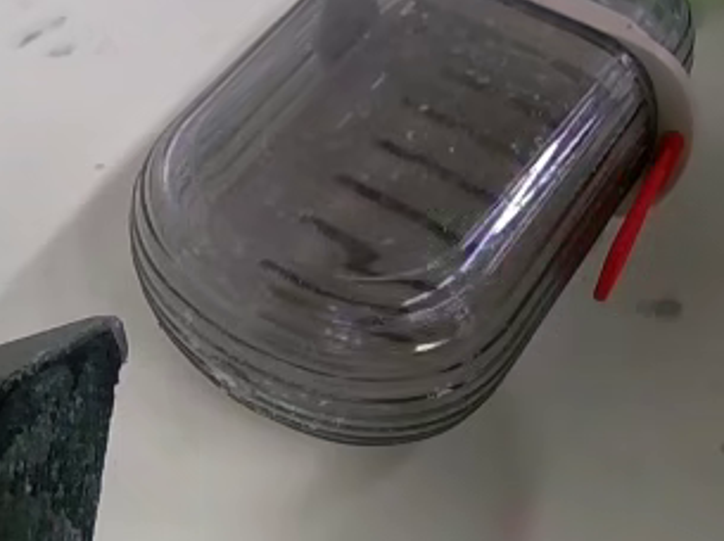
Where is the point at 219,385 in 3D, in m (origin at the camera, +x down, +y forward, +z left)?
(0.018, 0.142, 0.021)

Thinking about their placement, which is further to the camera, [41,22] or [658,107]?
[41,22]

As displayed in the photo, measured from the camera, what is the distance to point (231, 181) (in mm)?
133

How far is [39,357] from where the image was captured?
0.273 feet

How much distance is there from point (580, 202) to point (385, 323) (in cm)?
3.8

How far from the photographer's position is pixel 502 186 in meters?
0.134

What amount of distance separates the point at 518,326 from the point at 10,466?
3.24 inches

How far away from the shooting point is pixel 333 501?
5.60 inches

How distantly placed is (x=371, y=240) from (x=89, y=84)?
0.097m

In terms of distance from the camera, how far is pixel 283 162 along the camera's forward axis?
13.4 cm

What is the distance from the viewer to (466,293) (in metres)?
0.127

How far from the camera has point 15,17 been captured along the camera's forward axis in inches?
8.31

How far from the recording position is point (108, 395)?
100mm

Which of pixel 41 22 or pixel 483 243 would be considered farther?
pixel 41 22

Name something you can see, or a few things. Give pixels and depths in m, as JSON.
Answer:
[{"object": "red latch", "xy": [632, 219], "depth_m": 0.159}]

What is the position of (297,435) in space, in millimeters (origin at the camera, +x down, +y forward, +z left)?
(26, 149, 10)

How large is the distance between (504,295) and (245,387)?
0.040 metres
